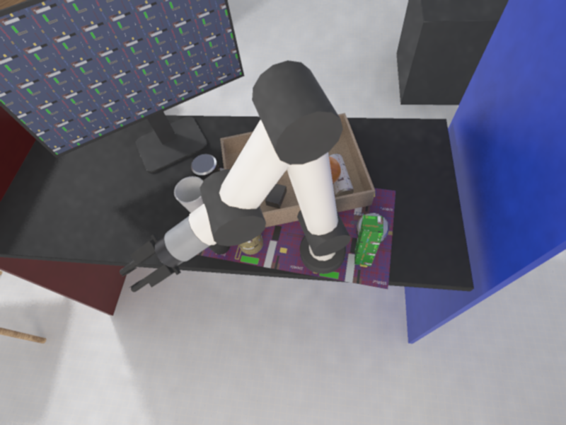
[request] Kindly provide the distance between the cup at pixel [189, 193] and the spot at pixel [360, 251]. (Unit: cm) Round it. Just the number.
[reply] 52
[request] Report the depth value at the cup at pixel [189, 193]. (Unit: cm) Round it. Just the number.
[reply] 101
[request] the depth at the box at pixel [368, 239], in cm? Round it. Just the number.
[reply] 77
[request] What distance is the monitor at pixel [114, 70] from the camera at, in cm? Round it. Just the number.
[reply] 89
